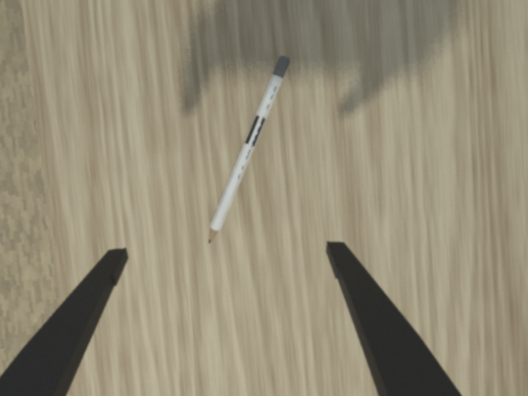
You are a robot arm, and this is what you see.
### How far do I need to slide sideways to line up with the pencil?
1.3 centimetres to the right

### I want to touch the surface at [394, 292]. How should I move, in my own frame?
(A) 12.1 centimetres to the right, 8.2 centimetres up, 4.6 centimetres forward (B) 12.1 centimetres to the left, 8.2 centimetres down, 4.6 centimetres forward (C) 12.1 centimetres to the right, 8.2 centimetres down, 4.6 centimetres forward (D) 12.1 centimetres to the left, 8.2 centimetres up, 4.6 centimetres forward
(C)

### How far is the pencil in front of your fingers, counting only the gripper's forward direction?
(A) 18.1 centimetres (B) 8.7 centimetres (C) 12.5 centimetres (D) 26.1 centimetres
(B)

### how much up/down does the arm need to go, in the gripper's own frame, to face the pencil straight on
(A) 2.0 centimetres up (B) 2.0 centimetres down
(A)

